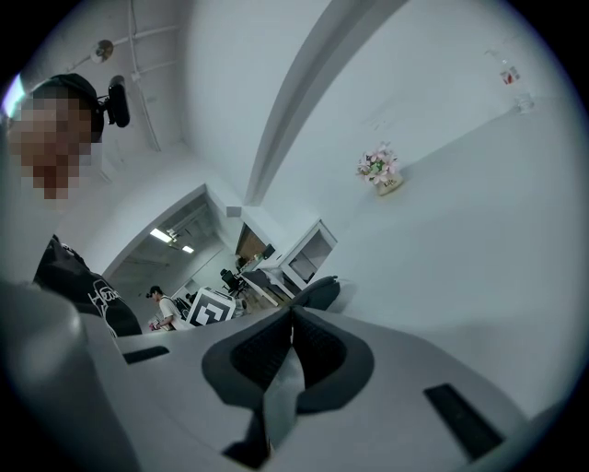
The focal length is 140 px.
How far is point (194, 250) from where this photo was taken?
495.0 centimetres

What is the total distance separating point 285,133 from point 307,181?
1.251 ft

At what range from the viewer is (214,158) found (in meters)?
1.368

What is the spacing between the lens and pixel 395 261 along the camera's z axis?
230mm

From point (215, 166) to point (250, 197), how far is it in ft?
2.041

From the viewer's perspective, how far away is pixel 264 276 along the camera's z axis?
1719mm

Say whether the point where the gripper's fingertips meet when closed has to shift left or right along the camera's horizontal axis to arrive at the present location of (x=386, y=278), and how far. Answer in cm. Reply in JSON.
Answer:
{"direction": "right", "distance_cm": 16.9}

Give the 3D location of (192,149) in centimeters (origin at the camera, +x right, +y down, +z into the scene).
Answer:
(-151.1, -128.2, 157.4)

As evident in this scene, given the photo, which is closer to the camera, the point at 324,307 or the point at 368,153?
the point at 324,307

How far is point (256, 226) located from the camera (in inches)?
71.84

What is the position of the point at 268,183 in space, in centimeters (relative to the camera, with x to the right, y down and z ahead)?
(-27.5, -53.7, 134.6)

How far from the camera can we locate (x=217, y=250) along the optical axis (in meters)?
5.314

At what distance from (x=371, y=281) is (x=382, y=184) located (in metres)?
0.445

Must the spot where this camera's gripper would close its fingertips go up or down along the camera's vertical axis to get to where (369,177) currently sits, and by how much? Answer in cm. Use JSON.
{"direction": "up", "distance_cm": 28.3}

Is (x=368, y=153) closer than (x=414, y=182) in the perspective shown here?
No

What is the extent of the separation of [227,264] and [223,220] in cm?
274.9

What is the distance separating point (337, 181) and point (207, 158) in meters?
1.676

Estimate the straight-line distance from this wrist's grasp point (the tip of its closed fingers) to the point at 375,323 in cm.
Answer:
15.5

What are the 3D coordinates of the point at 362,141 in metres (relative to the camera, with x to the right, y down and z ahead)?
(0.344, -0.492, 0.595)

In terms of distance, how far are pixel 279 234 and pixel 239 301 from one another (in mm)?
1594

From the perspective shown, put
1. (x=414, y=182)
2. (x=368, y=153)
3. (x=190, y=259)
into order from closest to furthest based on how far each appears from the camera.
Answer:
(x=414, y=182) < (x=368, y=153) < (x=190, y=259)

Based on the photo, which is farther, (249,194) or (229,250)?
(229,250)

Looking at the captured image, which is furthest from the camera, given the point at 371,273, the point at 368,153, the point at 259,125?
the point at 259,125

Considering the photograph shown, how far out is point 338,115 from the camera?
0.571m

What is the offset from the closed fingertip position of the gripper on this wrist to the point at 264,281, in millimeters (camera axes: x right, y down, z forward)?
(-398, 536, 1649)

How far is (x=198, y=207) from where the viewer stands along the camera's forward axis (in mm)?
3174

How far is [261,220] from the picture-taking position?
5.827ft
